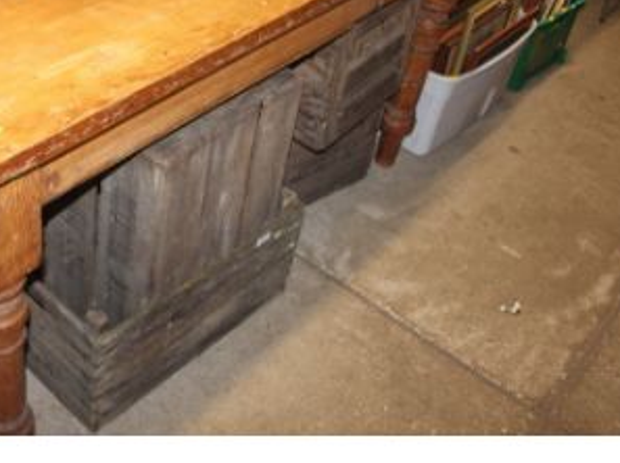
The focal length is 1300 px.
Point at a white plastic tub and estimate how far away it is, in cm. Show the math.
Location: (460, 99)
Endpoints: (406, 147), (535, 26)
Span in the image = sqrt((535 - 406)^2 + (147 - 26)^2) = 177 px
True span ≈ 48.9 cm
Distance from the camera = focal length * true span / span in the image = 1300 * 48.9 / 177 = 359.2 cm
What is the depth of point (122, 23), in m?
2.330
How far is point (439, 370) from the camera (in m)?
2.927
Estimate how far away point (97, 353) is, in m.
2.569
